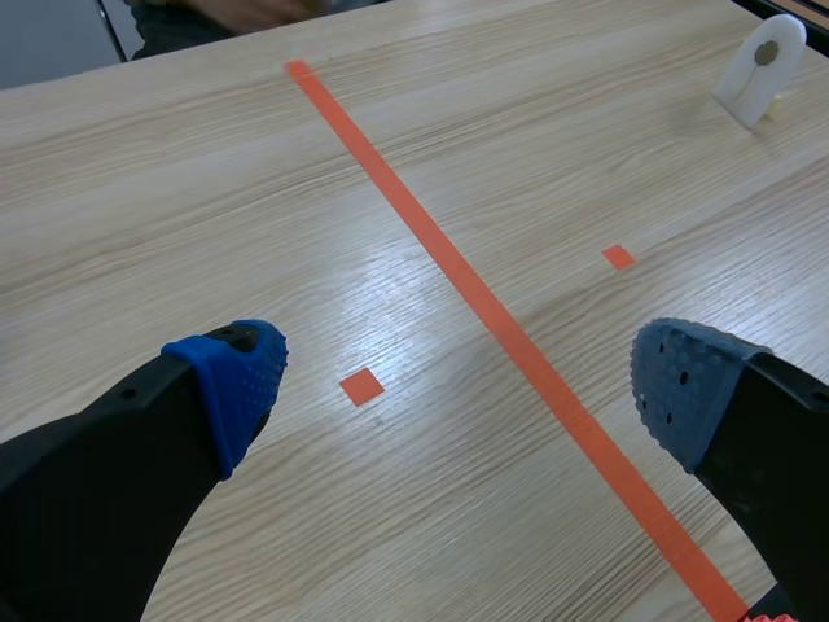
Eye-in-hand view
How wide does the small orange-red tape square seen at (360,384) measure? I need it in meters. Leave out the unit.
0.020
